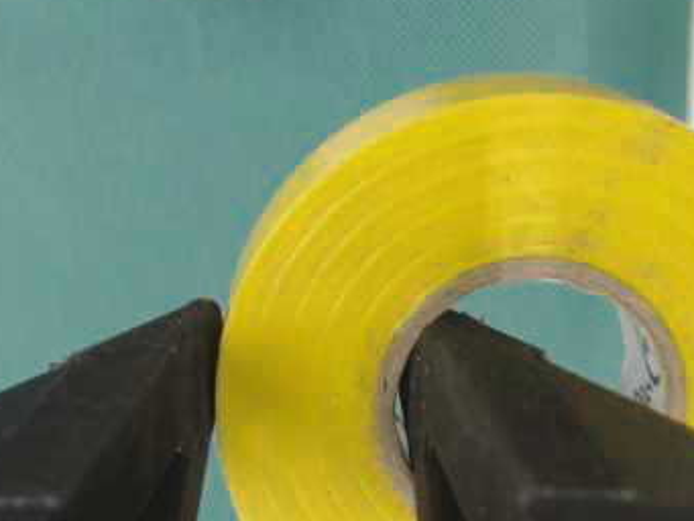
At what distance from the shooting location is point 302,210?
12.8cm

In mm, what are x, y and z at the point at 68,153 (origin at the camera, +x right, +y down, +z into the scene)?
(-58, -22, 274)

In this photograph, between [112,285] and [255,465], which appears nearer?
[255,465]

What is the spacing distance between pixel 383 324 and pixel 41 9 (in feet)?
0.517

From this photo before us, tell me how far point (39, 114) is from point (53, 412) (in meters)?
0.174

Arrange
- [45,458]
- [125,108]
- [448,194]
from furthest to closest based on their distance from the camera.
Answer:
[125,108] > [448,194] > [45,458]

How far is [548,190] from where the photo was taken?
0.127 meters

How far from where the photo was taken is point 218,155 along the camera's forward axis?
0.907 feet

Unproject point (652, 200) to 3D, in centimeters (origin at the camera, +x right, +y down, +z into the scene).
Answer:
(2.9, -0.6, 12.8)

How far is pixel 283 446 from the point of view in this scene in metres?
0.139

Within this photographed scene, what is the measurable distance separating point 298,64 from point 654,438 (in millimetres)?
183

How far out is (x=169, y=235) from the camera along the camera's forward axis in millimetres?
281

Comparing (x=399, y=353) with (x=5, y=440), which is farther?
(x=399, y=353)

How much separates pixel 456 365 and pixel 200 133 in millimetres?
163

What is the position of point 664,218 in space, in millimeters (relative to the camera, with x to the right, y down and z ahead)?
(31, -4, 129)

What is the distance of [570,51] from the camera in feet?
0.899

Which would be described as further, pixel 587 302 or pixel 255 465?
pixel 587 302

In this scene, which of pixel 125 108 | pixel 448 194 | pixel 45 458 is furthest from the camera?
pixel 125 108

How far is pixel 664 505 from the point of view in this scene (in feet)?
0.282

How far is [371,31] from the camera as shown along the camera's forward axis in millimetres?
270

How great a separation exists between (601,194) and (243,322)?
1.48 inches

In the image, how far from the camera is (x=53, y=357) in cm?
28.8
